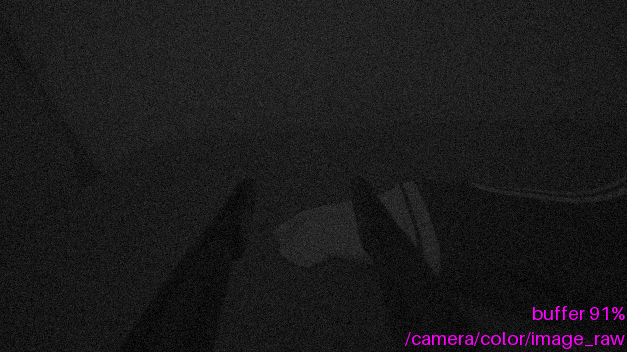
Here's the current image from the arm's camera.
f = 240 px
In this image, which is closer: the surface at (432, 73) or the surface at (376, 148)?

Weighing the surface at (432, 73) against the surface at (376, 148) for camera distance, the nearer is the surface at (376, 148).

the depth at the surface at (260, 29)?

The camera sees the surface at (260, 29) at a depth of 0.482 m.

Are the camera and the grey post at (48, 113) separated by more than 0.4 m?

Yep.

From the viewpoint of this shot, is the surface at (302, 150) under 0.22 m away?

Nope.

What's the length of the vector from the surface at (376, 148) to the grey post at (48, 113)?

The surface at (376, 148) and the grey post at (48, 113) sit about 0.822 m from each other.

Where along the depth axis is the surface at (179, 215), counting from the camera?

From the viewpoint of this photo, the surface at (179, 215) is 0.260 m away.

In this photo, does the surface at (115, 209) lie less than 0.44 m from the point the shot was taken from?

Yep.

